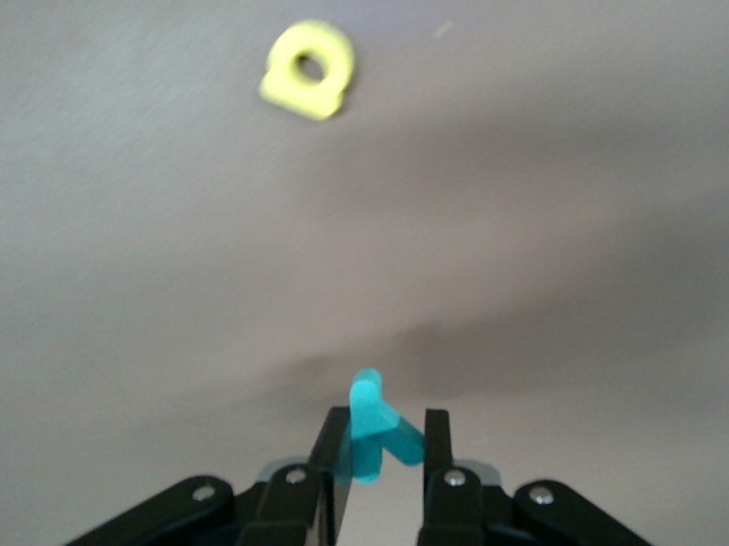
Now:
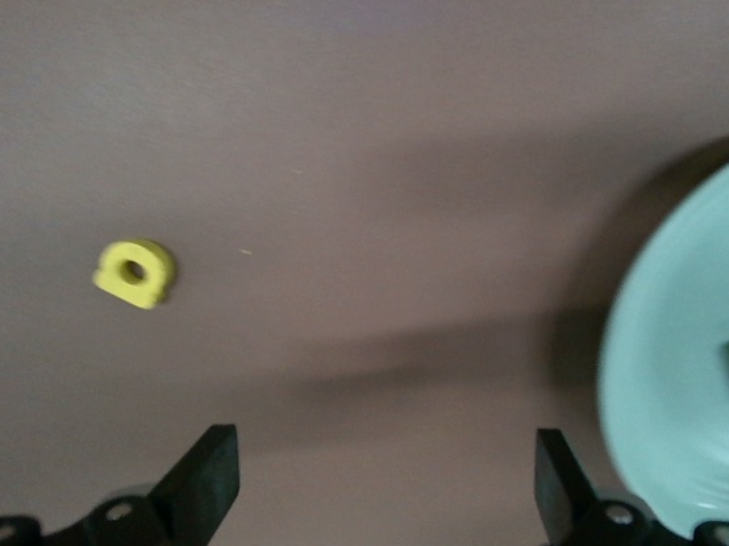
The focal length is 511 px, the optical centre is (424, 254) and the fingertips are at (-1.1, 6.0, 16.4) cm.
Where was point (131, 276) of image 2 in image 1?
[306, 75]
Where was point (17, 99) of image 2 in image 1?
out of view
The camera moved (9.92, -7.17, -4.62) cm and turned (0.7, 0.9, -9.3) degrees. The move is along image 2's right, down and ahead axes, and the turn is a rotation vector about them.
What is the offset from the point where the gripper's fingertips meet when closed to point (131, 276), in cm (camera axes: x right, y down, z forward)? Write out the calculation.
In image 1: (306, 75)
Lens distortion: small
Without the rotation = (306, 75) rotated by (-0.7, -0.9, 9.3) degrees = (328, 64)
Disparity in y = 64 - 276 = -212 px
Pixels from centre = 64 - 254 = -190 px
Depth = (focal length * move down - pixels from centre * move ahead) / disparity = (511 * (-7.17) - (-190) * (-4.62)) / (-212) = (-3663.87 - 877.8) / (-212) = -4541.67 / (-212) = 21.4 cm
Right of the camera = (x - centre x) * depth / focal length = (131 - 424) * 21.4 / 511 = -12.3 cm
Down from the camera = (y - centre y) * depth / focal length = (276 - 254) * 21.4 / 511 = 0.9 cm
Offset = (right, down, depth) - fingertips = (-12.3, 0.9, 21.4) - (-1.1, 6.0, 16.4) = (-11.2, -5.1, 5.0) cm
Is that point where the fingertips would close? no
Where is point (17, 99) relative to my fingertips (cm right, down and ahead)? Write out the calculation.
In image 1: out of view, so can't triangulate
Depth ≈ 19.3 cm
Right of the camera ≈ -15.6 cm
Down from the camera ≈ -5.9 cm
Offset = (right, down, depth) - fingertips = (-15.6, -5.9, 19.3) - (-1.1, 6.0, 16.4) = (-14.5, -11.9, 2.9) cm
Is that point where the fingertips would close? no
